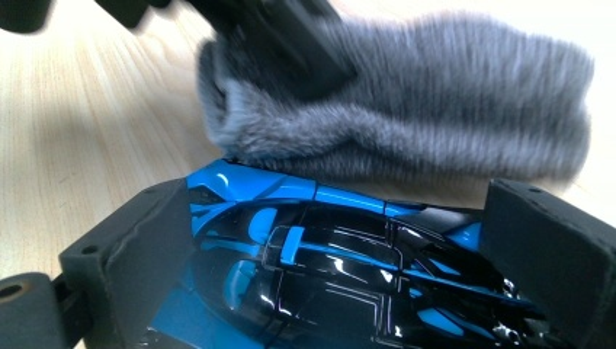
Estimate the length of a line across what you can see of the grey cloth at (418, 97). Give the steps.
True span ≈ 13.2 cm
Opposite edges: (202, 100), (584, 96)
Span in the image = √((584 − 202)² + (100 − 96)²) = 382 px
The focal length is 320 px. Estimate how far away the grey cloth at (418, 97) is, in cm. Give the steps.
Depth = focal length × true span / span in the image = 320 × 13.2 / 382 = 11.1 cm
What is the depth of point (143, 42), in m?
0.217
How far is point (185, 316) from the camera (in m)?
0.082
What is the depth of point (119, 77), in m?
0.191
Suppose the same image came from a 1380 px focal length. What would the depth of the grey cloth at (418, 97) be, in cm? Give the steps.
Depth = focal length × true span / span in the image = 1380 × 13.2 / 382 = 47.7 cm
